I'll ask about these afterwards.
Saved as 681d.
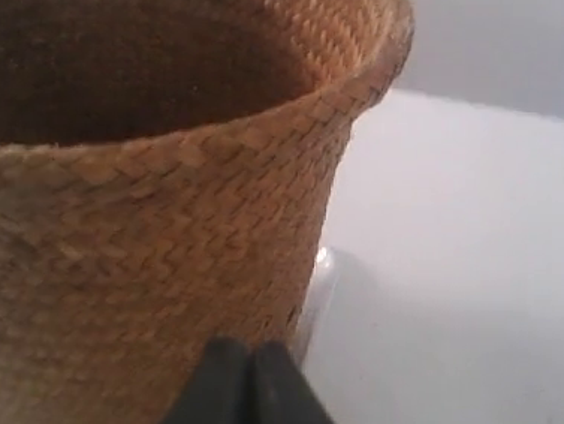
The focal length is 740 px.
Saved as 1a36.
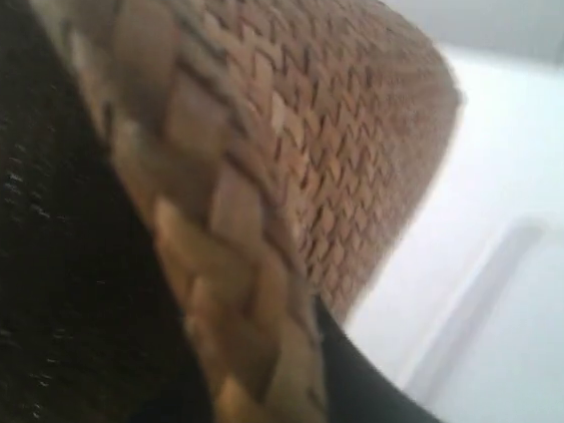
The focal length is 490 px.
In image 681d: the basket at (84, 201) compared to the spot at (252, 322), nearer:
the basket at (84, 201)
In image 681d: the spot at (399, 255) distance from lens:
54.8 cm
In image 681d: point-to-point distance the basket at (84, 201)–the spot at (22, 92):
24.9 cm
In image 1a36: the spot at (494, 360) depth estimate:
38.5 cm
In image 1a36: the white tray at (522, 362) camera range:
38.1 cm
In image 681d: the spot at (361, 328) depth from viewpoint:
48.9 cm
